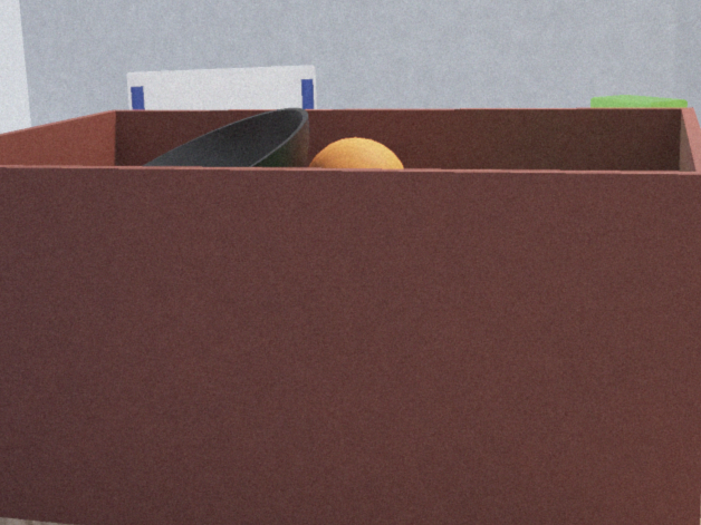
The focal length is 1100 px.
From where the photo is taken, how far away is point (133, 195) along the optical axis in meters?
0.473

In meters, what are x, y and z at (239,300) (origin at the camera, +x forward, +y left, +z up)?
(0.472, 0.048, -0.016)

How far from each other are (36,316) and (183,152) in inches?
7.75

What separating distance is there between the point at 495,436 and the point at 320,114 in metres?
0.311

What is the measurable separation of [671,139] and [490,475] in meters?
0.285

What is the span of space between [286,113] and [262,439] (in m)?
0.221

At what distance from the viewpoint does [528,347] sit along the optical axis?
443 millimetres

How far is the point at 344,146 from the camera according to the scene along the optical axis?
60.4 cm

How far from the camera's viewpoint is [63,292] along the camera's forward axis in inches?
19.43

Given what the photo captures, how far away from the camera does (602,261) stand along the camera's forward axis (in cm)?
42.8

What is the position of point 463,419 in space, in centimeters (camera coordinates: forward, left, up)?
(45.8, -4.7, -6.5)

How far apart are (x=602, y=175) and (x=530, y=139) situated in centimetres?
25.9

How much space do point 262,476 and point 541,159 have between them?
0.291m

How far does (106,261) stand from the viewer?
484 mm

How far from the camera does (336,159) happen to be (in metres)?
0.598

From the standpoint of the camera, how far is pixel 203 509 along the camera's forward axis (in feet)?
1.642

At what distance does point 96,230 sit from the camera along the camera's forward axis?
18.97 inches

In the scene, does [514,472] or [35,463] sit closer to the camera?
[514,472]

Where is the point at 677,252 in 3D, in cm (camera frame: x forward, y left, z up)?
(41.9, -12.4, 0.4)
